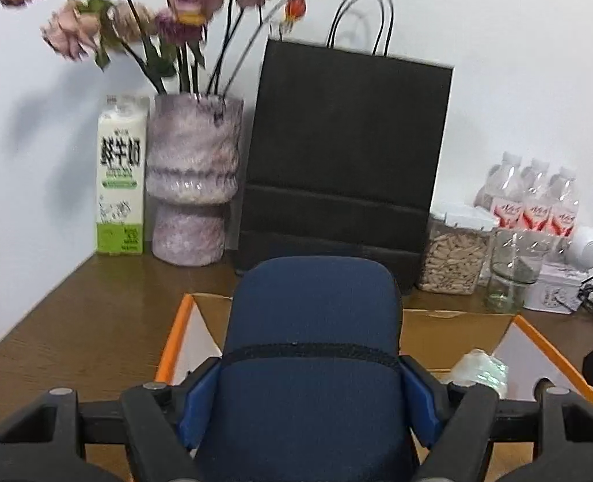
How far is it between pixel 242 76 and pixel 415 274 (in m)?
0.40

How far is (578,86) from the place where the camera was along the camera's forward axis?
621 millimetres

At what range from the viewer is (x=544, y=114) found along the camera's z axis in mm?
641

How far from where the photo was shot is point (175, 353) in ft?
0.94

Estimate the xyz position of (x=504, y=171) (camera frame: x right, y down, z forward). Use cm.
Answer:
(34.1, -11.7, 64.5)

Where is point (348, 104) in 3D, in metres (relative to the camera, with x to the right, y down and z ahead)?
(0.067, -0.180, 0.546)

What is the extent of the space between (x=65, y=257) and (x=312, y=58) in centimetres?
56.3

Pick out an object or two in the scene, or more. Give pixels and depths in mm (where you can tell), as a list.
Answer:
- open cardboard box (538, 351): 355 mm
- dark blue case (314, 334): 135 mm
- crumpled clear wrapper (478, 368)

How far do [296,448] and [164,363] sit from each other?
0.18m

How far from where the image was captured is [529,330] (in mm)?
377

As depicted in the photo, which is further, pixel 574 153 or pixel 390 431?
pixel 574 153

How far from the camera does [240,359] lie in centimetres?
13.1

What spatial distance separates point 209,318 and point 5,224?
1.984 ft

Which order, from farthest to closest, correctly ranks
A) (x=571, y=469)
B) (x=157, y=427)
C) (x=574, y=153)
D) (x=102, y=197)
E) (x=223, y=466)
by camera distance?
(x=574, y=153) → (x=102, y=197) → (x=223, y=466) → (x=157, y=427) → (x=571, y=469)

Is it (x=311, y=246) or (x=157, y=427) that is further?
(x=311, y=246)

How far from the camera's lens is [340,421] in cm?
11.2

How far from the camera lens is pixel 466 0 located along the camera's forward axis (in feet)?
1.93

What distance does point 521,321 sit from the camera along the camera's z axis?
393 mm
